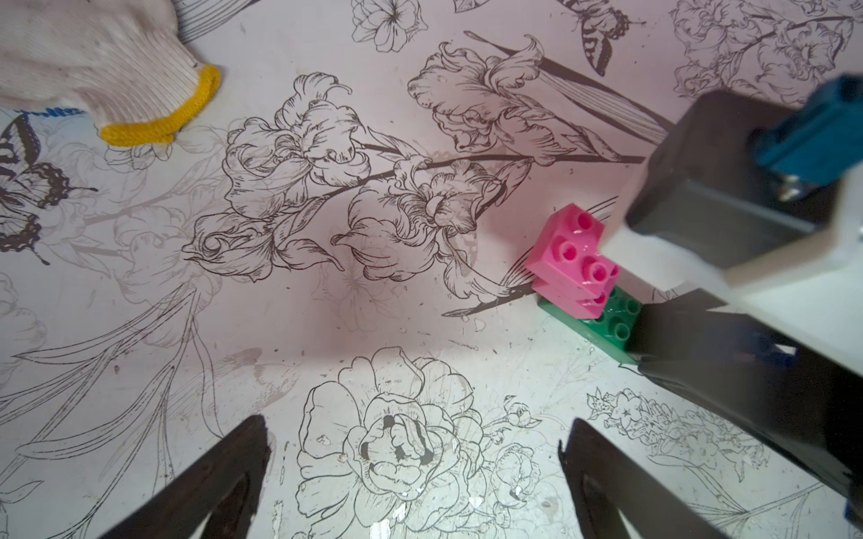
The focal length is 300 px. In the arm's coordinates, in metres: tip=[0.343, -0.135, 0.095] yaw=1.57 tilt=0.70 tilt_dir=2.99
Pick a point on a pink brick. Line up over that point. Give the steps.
Pink brick: pixel (564, 261)
Where the gripper would land: (400, 389)
Offset right in the image ≈ 0.071 m
Offset up in the image ≈ 0.059 m
Image right, in the arm's axes = (cos(yaw), sin(yaw)) = (cos(1.57), sin(1.57)) = (0.001, 1.000)
Image up, in the arm's axes = (-sin(yaw), cos(yaw)) = (-1.000, 0.001)
Move = offset right * image right + offset up * image up = 0.071 * (0.001, 1.000) + 0.059 * (-1.000, 0.001) = (-0.059, 0.071) m
Target = tip + move = (0.343, -0.135) + (-0.059, 0.071) = (0.284, -0.064) m
Distance to move = sqrt((-0.059)^2 + 0.071^2) = 0.092 m
Lined up before the move (within 0.02 m)? 0.092 >= 0.02, so no
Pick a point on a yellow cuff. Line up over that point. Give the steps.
Yellow cuff: pixel (154, 131)
Where the gripper would land: (400, 389)
Offset right in the image ≈ -0.143 m
Offset up in the image ≈ 0.137 m
Image right, in the arm's axes = (cos(yaw), sin(yaw)) = (cos(1.57), sin(1.57)) = (0.001, 1.000)
Image up, in the arm's axes = (-sin(yaw), cos(yaw)) = (-1.000, 0.001)
Move = offset right * image right + offset up * image up = -0.143 * (0.001, 1.000) + 0.137 * (-1.000, 0.001) = (-0.137, -0.143) m
Target = tip + move = (0.343, -0.135) + (-0.137, -0.143) = (0.206, -0.278) m
Distance to move = sqrt((-0.137)^2 + (-0.143)^2) = 0.198 m
Lined up before the move (within 0.02 m)? 0.198 >= 0.02, so no
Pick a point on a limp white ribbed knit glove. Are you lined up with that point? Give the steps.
Limp white ribbed knit glove: pixel (100, 57)
Where the gripper would land: (400, 389)
Offset right in the image ≈ -0.182 m
Offset up in the image ≈ 0.183 m
Image right, in the arm's axes = (cos(yaw), sin(yaw)) = (cos(1.57), sin(1.57)) = (0.001, 1.000)
Image up, in the arm's axes = (-sin(yaw), cos(yaw)) = (-1.000, 0.001)
Move = offset right * image right + offset up * image up = -0.182 * (0.001, 1.000) + 0.183 * (-1.000, 0.001) = (-0.183, -0.182) m
Target = tip + move = (0.343, -0.135) + (-0.183, -0.182) = (0.160, -0.317) m
Distance to move = sqrt((-0.183)^2 + (-0.182)^2) = 0.258 m
Lined up (within 0.02 m)? 0.258 >= 0.02, so no
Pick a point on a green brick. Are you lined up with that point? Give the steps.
Green brick: pixel (607, 332)
Where the gripper would land: (400, 389)
Offset right in the image ≈ 0.119 m
Offset up in the image ≈ 0.029 m
Image right, in the arm's axes = (cos(yaw), sin(yaw)) = (cos(1.57), sin(1.57)) = (0.001, 1.000)
Image up, in the arm's axes = (-sin(yaw), cos(yaw)) = (-1.000, 0.001)
Move = offset right * image right + offset up * image up = 0.119 * (0.001, 1.000) + 0.029 * (-1.000, 0.001) = (-0.029, 0.119) m
Target = tip + move = (0.343, -0.135) + (-0.029, 0.119) = (0.314, -0.016) m
Distance to move = sqrt((-0.029)^2 + 0.119^2) = 0.122 m
Lined up (within 0.02 m)? 0.122 >= 0.02, so no
